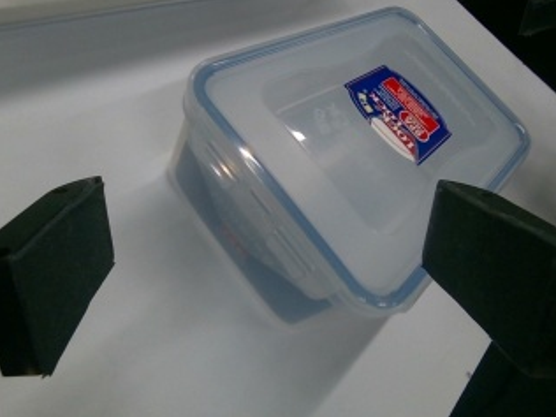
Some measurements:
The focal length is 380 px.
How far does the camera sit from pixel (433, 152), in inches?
Somewhere near 7.4 inches.
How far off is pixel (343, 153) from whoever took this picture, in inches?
I'd say 6.3 inches.
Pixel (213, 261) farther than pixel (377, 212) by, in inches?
That's about 1.3 inches.
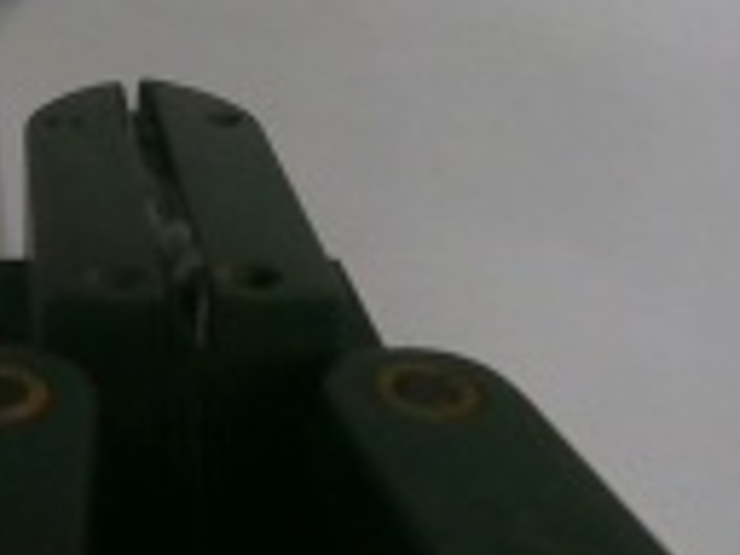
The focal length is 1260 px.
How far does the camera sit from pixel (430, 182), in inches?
Somewhere near 7.2 inches.
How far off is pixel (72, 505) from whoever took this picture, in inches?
I'd say 2.5 inches.
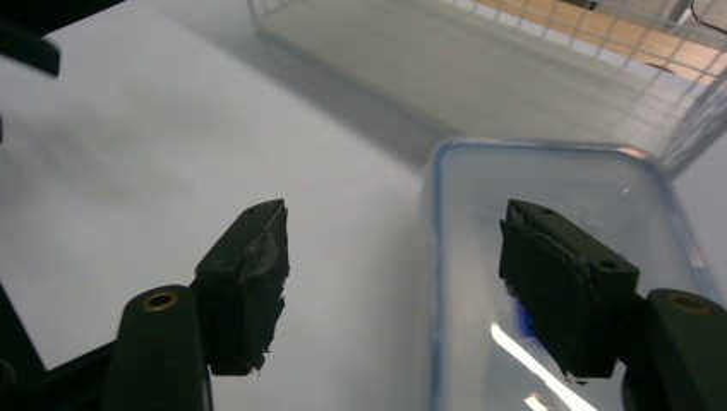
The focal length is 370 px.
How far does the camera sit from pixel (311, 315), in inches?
Somewhere near 9.5 inches.
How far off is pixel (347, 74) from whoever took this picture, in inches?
I'd say 14.0 inches.
